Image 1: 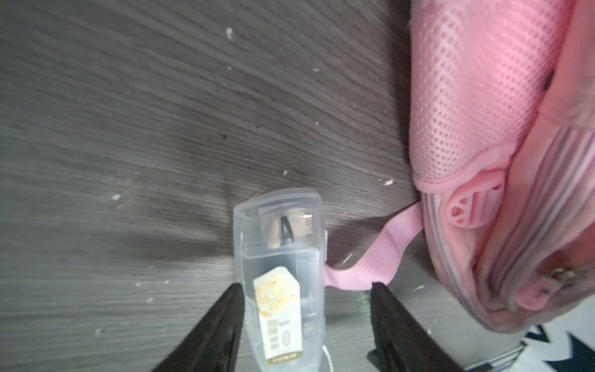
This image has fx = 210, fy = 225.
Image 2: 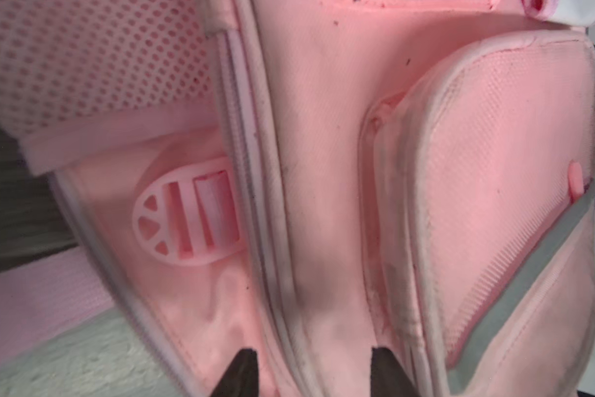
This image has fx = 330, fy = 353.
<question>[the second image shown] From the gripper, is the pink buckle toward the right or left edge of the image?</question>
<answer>Left</answer>
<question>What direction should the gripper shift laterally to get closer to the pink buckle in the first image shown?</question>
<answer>Right</answer>
